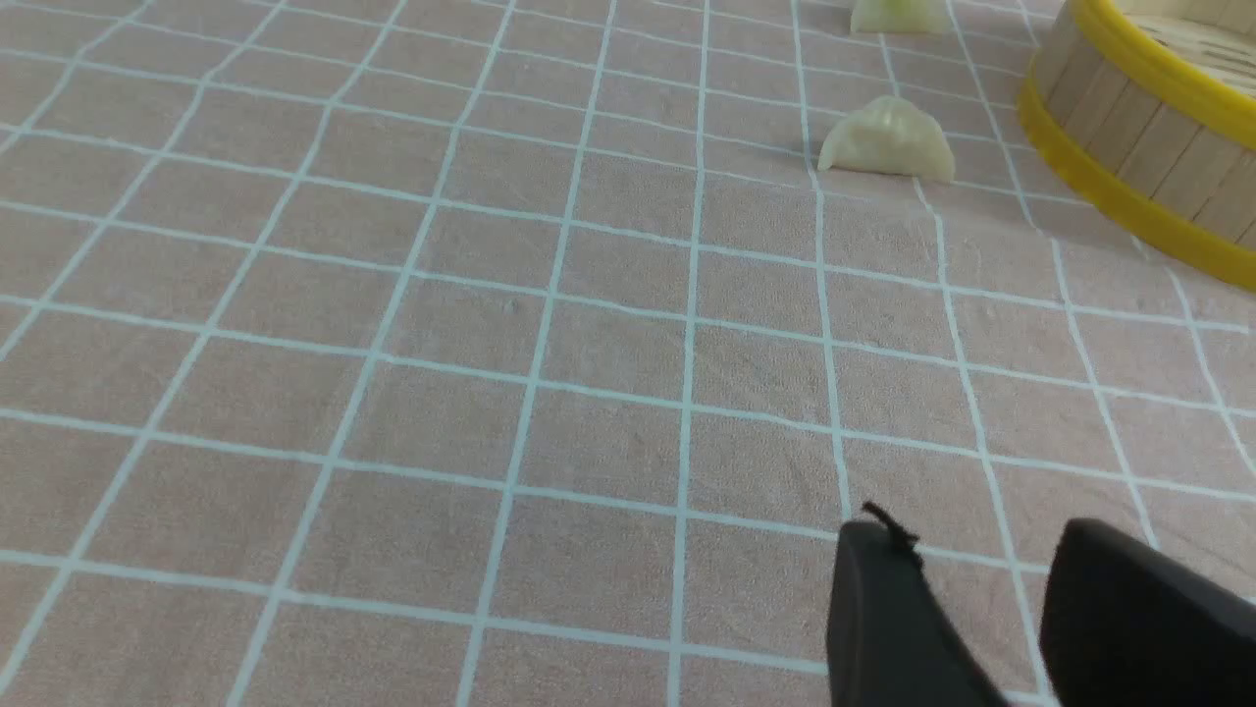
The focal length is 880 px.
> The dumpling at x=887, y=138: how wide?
3.2 cm
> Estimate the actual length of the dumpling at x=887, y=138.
4.9 cm
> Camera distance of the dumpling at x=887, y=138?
38.4 cm
